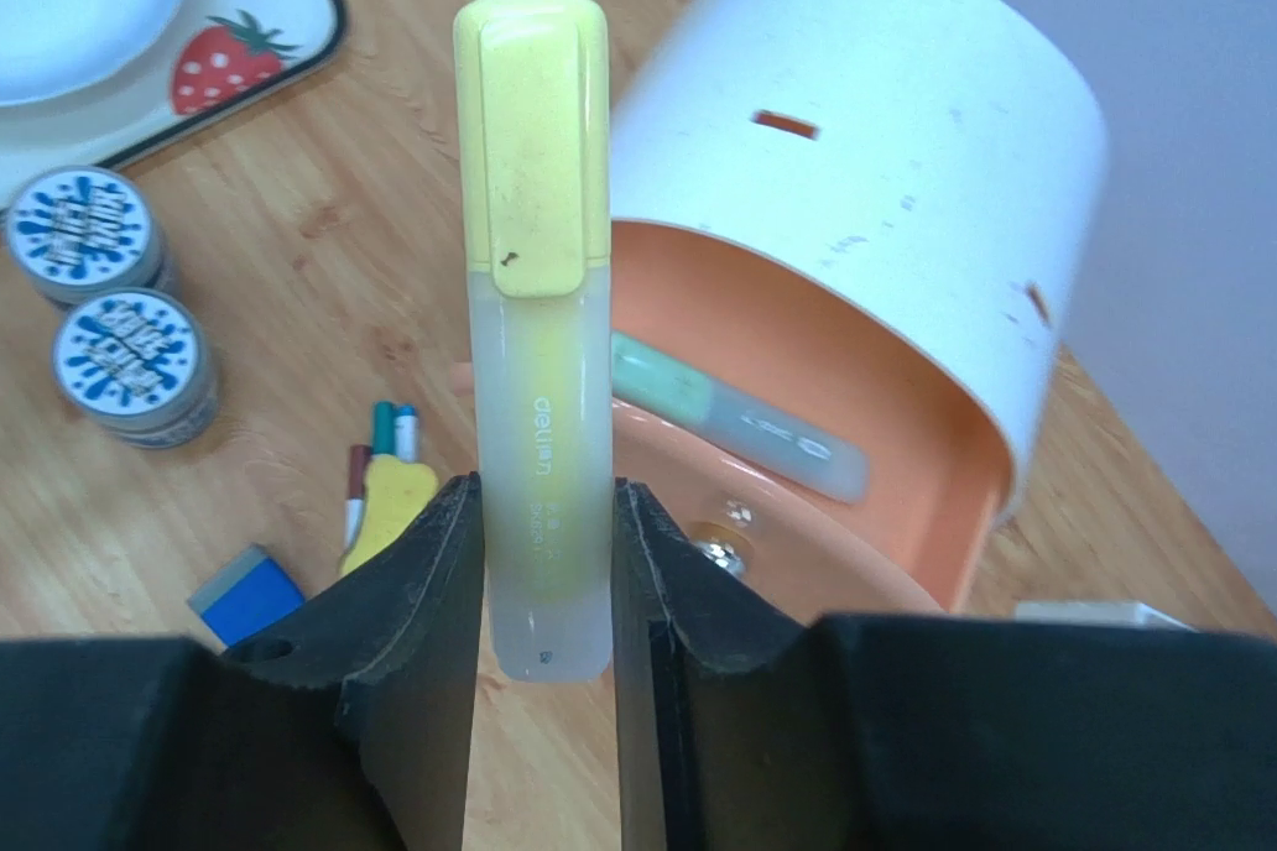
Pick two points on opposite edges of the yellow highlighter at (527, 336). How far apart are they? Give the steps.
True span ≈ 2.3 cm
Edges: (472, 339), (609, 334)
Span in pixels = sqrt((609 - 472)^2 + (339 - 334)^2) = 137 px
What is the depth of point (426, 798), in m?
0.081
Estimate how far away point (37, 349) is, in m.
0.416
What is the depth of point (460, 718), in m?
0.108
